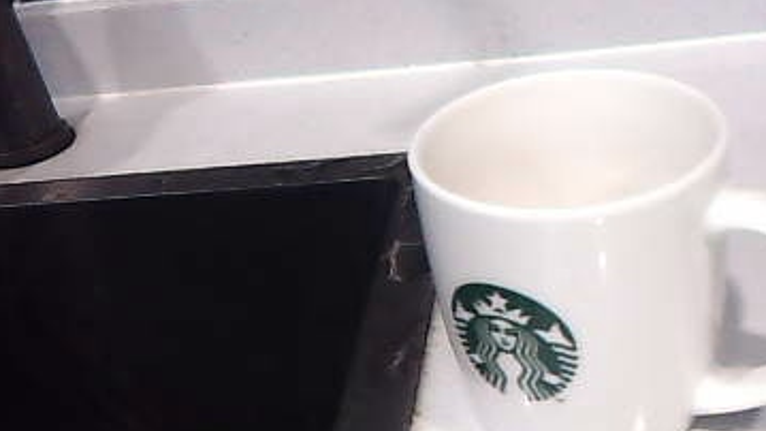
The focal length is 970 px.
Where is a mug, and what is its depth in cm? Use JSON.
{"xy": [585, 229], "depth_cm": 23.1}
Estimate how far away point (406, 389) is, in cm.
32.0
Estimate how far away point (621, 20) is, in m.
0.531
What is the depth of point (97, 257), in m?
0.469
